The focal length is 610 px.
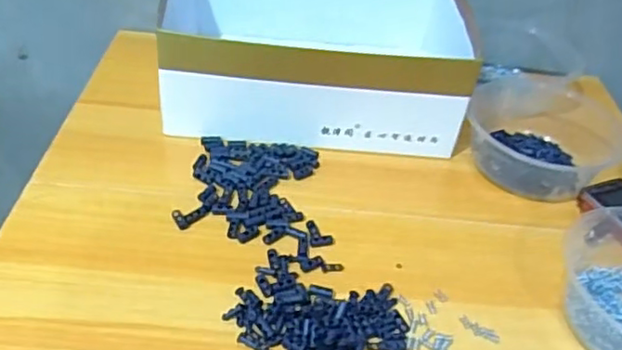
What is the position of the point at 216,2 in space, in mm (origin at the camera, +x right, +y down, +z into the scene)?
(-112, -204, 733)

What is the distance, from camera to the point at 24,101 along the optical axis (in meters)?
0.83

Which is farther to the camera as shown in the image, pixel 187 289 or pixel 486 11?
pixel 486 11

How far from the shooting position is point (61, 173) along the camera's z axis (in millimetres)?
543

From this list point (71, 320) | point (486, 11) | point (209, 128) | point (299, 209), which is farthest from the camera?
point (486, 11)

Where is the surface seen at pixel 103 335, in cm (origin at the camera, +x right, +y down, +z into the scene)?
(-14.4, 11.1, 41.7)

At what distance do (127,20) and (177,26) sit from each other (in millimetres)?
82

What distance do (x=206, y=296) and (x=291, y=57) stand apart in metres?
0.24

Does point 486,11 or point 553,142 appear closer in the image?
point 553,142

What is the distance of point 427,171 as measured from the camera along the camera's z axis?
603 mm

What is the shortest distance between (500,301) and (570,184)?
0.578 feet

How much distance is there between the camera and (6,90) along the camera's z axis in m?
0.82

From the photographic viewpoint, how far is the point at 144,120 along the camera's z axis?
2.014 feet

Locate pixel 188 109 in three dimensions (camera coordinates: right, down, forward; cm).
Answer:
(-11.6, -6.2, 58.1)

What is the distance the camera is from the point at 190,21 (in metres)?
0.74

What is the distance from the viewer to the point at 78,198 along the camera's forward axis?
0.52m

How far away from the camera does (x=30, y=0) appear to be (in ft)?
2.41

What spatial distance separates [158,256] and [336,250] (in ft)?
0.46

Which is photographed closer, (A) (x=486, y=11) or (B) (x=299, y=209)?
(B) (x=299, y=209)

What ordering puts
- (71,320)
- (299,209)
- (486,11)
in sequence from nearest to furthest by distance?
1. (71,320)
2. (299,209)
3. (486,11)

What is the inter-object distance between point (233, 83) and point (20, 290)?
0.26 metres

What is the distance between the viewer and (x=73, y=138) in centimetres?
57.9

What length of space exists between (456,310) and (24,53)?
626 millimetres
